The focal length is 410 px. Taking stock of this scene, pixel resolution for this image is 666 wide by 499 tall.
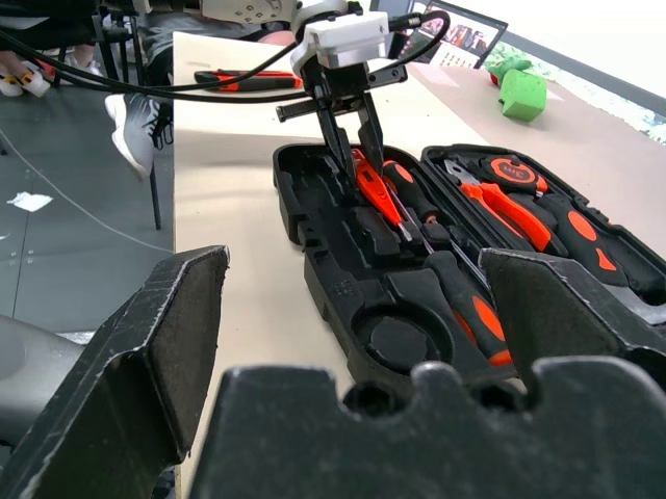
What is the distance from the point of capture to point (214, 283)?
90 millimetres

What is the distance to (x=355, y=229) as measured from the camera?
306 millimetres

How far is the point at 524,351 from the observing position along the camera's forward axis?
8.2 centimetres

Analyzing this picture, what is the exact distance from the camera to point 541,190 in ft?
1.308

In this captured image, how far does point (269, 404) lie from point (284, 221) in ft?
0.870

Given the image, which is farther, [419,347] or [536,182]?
[536,182]

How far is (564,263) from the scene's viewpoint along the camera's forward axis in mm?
74

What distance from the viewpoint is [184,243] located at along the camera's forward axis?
279 mm

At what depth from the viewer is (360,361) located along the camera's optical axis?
21.5cm

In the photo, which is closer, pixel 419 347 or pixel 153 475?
pixel 153 475

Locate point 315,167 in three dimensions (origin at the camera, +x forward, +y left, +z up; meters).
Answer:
(0.366, 0.012, 0.070)

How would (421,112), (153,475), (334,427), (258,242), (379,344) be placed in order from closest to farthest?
(334,427)
(153,475)
(379,344)
(258,242)
(421,112)

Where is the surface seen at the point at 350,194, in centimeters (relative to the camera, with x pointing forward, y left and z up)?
(33.6, -1.7, 4.2)

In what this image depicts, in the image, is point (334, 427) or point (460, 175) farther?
point (460, 175)

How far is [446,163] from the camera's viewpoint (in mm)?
407

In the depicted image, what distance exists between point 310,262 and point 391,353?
0.073 m

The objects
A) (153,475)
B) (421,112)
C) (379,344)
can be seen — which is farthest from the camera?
(421,112)

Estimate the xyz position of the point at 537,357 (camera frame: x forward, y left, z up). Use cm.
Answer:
(7.7, -3.9, -2.1)

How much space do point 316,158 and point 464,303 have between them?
186 mm

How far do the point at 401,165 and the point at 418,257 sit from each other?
128 millimetres

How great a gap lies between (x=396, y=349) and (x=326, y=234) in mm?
106

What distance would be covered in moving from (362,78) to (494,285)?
248mm

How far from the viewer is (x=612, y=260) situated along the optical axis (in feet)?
1.066
